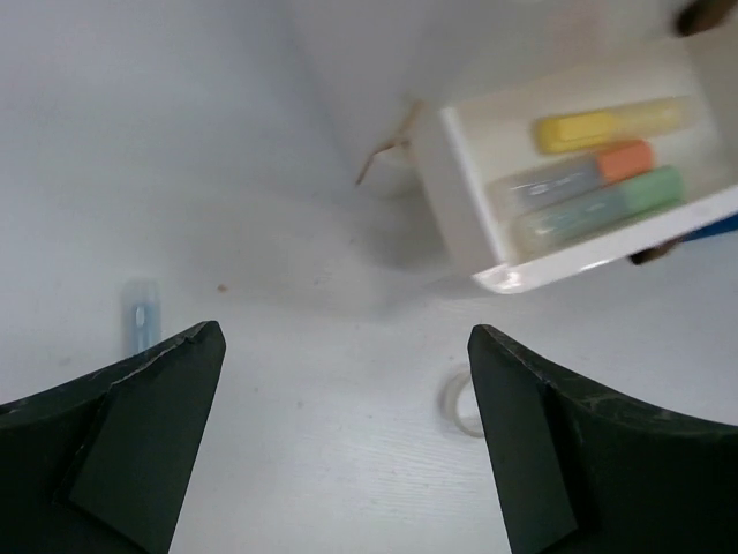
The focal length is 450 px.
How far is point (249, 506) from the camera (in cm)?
32.6
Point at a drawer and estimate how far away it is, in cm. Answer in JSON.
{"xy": [672, 68], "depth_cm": 30.9}
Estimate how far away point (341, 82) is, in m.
0.315
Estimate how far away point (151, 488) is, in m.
0.101
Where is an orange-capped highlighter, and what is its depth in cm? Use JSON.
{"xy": [536, 189], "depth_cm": 28.4}
